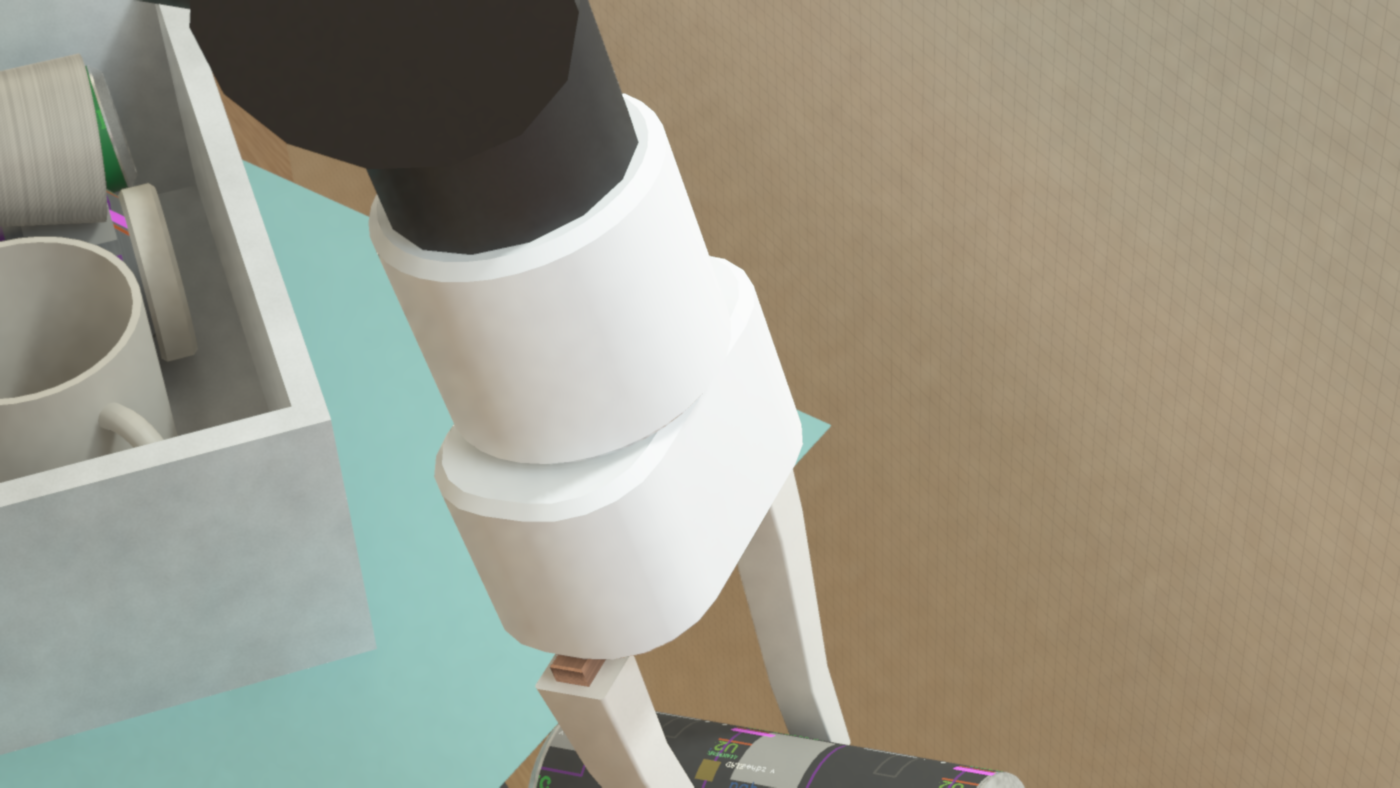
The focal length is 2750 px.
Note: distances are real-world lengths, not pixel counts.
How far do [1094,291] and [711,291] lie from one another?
0.563 metres

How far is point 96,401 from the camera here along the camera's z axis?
3.193ft

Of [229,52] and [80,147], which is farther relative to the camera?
[80,147]

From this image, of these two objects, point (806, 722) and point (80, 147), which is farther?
point (80, 147)

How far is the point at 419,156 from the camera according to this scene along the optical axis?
55.5 cm

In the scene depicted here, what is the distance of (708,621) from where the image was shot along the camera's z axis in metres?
1.764

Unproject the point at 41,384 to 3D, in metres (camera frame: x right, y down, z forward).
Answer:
(-0.255, -0.004, 1.066)

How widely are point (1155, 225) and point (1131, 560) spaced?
0.194 meters

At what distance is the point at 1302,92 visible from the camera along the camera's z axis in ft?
3.186

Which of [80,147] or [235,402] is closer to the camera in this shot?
[80,147]

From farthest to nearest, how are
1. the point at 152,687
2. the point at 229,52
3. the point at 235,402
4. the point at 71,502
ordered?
the point at 235,402
the point at 152,687
the point at 71,502
the point at 229,52

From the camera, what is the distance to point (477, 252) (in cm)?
58.3

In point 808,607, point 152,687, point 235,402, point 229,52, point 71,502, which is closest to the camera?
point 229,52

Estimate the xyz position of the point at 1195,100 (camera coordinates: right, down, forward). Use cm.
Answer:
(18.6, -11.0, 103.2)

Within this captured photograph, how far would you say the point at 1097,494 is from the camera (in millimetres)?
1229

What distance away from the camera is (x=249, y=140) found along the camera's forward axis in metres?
2.671

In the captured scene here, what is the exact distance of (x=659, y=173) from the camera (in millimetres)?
592

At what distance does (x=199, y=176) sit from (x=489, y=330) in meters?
0.607

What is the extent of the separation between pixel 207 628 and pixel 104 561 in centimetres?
5.4

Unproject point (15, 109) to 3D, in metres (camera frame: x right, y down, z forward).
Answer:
(-0.257, -0.107, 1.032)

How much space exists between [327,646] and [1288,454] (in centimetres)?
37.9

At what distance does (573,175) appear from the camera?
0.577m

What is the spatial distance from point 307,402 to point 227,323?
0.713 feet
